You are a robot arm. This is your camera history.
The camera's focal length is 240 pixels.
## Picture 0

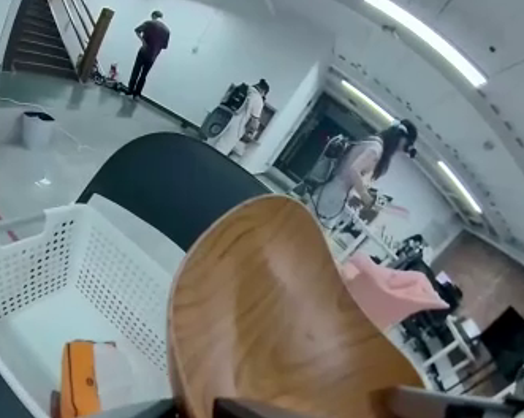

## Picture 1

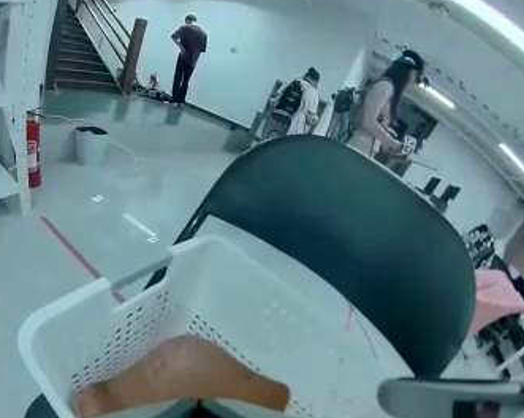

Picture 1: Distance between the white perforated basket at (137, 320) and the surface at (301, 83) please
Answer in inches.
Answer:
127.3in
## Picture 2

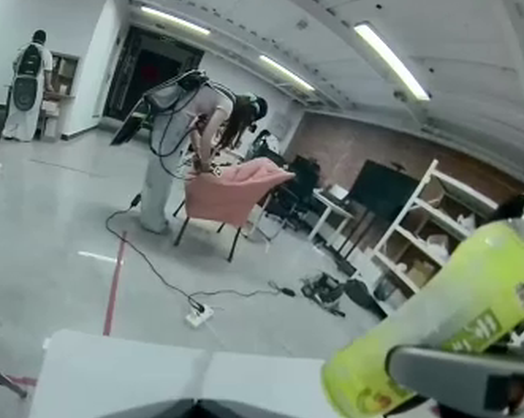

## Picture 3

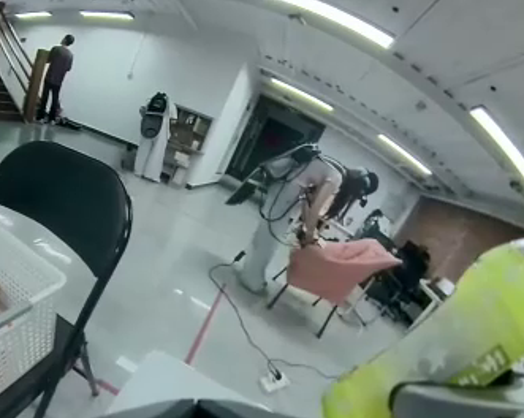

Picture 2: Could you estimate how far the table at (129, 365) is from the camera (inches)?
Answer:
13.7in
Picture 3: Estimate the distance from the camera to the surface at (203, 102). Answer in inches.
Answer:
158.5in
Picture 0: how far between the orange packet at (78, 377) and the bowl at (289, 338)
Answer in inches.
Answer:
12.0in
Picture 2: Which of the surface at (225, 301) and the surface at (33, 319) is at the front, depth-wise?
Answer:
the surface at (33, 319)
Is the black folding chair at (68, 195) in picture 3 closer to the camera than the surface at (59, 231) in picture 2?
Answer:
yes
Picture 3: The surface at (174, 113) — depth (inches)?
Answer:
141.9in
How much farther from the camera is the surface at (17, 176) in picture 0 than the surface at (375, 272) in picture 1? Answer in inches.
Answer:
28.7in
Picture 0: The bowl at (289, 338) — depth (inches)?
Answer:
7.3in
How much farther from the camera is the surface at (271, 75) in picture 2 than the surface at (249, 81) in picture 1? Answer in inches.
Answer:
62.8in
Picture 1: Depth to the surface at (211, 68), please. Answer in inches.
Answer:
167.4in
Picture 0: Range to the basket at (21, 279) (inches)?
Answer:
9.8in
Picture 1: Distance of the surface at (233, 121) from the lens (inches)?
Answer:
169.1in
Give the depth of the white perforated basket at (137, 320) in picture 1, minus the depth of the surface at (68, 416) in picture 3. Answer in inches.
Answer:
-7.2in
